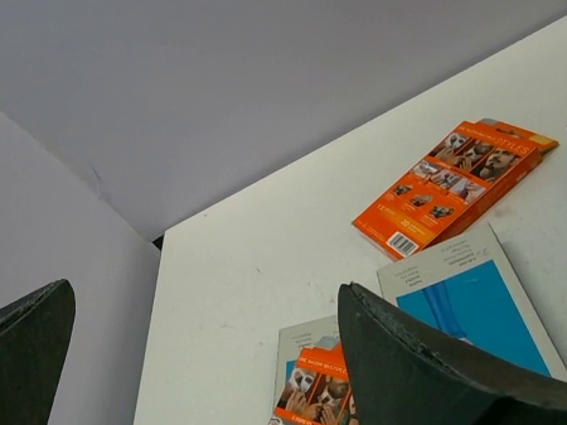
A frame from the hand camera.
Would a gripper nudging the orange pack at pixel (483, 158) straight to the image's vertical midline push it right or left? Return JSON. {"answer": "left"}
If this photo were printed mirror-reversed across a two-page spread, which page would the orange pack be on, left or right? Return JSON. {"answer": "left"}
